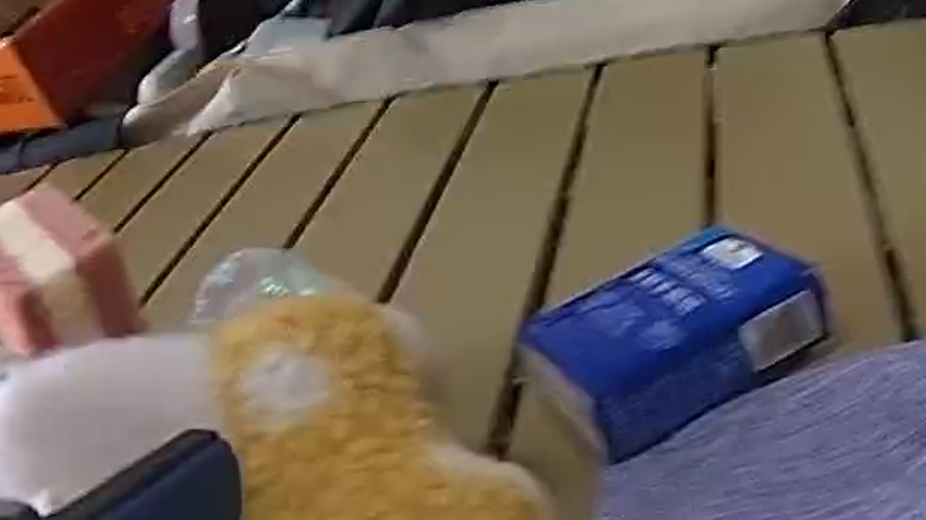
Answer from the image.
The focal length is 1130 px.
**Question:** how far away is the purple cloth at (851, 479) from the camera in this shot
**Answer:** 24.5 cm, roughly.

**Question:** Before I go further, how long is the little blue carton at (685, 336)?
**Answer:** I make the little blue carton at (685, 336) about 7.3 cm.

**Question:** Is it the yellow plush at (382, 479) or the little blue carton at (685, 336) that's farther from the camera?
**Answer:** The little blue carton, by depth.

